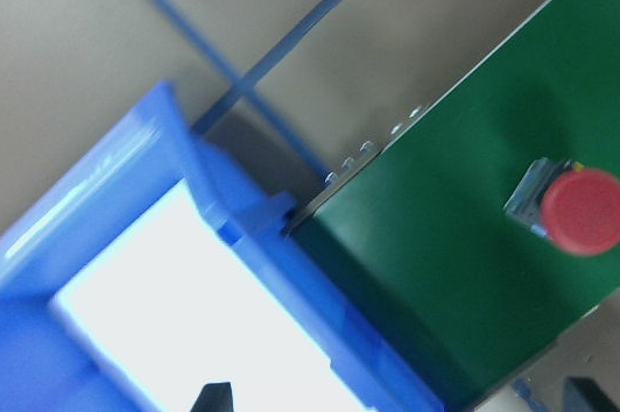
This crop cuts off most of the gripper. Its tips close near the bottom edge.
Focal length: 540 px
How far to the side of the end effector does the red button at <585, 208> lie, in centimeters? 8.9 cm to the right
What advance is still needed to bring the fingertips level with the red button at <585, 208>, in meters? 0.082 m
